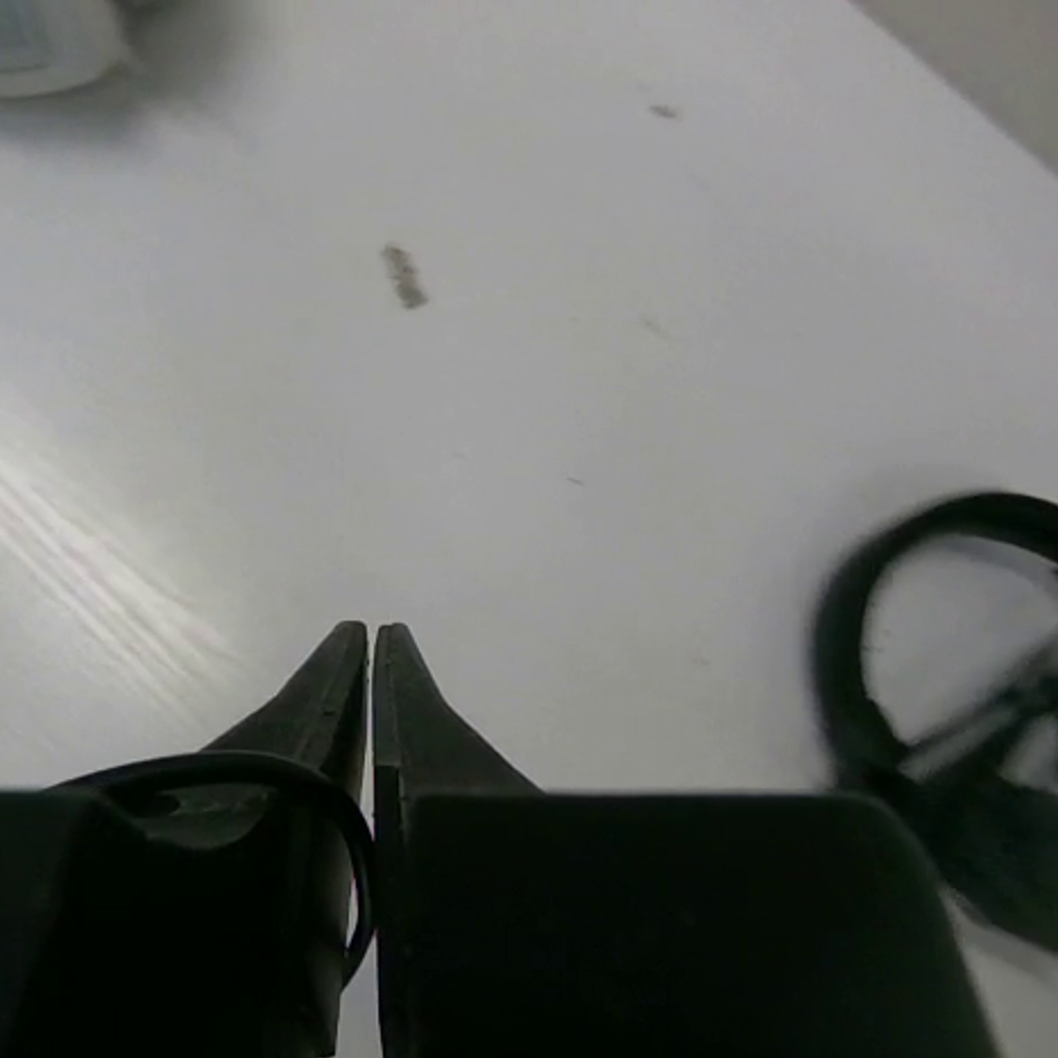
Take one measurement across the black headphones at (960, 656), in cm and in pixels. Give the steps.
Actual size ≈ 15.6 cm
Endpoints: (960, 497), (960, 896)
Size in the image = 896 − 497 = 399 px
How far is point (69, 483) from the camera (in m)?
0.336
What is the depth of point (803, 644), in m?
0.375
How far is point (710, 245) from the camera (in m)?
0.419
